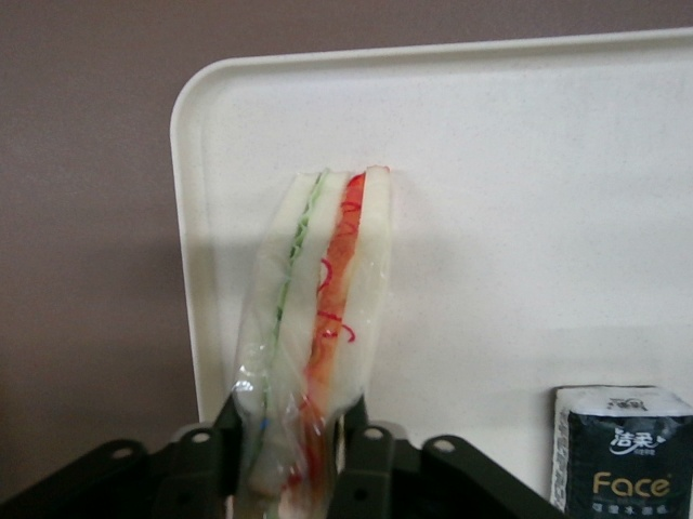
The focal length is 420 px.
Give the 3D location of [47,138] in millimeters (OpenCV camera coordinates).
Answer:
(-167, -70, 230)

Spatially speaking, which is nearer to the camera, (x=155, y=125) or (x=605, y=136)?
(x=605, y=136)

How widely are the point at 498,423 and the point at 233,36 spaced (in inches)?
9.68

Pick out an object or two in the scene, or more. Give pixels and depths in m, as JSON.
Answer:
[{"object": "sandwich", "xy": [314, 324], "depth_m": 0.146}]

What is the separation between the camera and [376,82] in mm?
206

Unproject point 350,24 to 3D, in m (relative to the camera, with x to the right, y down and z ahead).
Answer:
(0.000, -0.118, 0.203)

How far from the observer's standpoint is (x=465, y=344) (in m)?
0.222

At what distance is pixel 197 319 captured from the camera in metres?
0.233

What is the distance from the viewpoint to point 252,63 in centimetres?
21.0

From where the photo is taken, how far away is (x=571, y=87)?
0.197m

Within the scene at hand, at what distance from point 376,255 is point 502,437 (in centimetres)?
13.8

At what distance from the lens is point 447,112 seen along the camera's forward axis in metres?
0.205

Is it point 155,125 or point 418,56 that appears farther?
point 155,125

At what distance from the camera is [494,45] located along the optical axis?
0.646ft

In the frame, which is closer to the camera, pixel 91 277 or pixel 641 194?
pixel 641 194

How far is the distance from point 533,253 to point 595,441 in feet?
0.299

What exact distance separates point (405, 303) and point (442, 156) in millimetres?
77

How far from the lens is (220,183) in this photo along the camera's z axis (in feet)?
0.730
